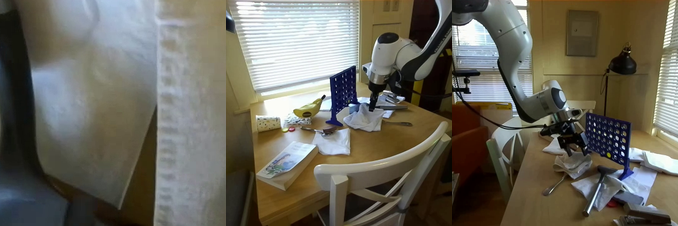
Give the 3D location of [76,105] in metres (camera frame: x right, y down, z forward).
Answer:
(-0.017, -0.004, 0.271)

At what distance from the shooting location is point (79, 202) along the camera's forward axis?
0.489ft

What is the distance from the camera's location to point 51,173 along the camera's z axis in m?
0.294

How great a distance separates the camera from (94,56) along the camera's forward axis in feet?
0.839

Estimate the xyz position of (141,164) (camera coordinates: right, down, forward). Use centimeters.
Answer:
(1.4, 2.5, 27.2)

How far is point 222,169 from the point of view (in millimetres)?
193

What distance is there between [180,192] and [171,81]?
4.1 centimetres

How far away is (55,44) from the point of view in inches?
10.26

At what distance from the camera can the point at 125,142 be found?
270 millimetres

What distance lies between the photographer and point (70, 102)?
0.272 metres

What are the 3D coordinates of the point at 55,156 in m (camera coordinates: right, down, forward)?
(-0.029, 0.022, 0.289)

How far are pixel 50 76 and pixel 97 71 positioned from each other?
0.080 ft

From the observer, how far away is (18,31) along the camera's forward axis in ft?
0.836

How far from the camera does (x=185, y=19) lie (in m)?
0.178
